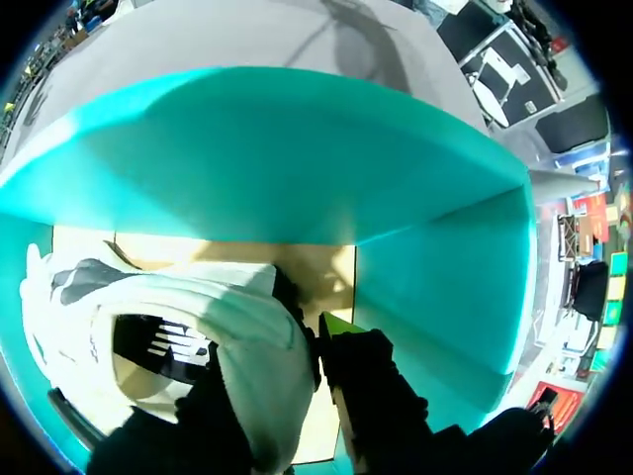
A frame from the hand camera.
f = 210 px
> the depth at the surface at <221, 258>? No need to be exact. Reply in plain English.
In this image, the depth of the surface at <221, 258> is roughly 14cm.
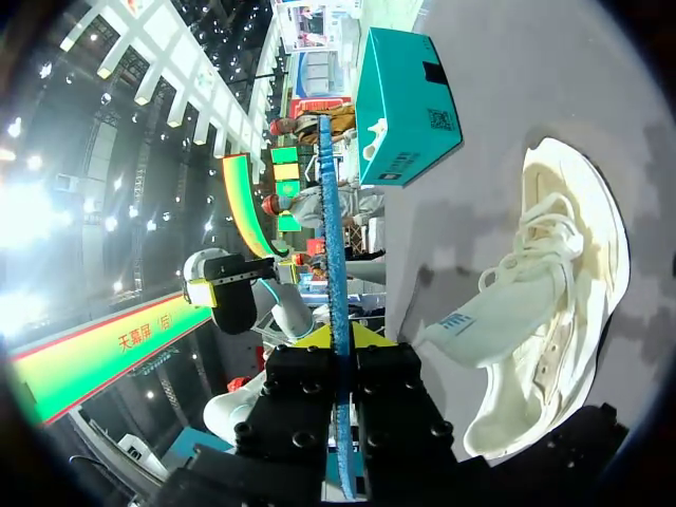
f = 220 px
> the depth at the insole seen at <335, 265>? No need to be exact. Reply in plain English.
In this image, the depth of the insole seen at <335, 265> is roughly 9cm.
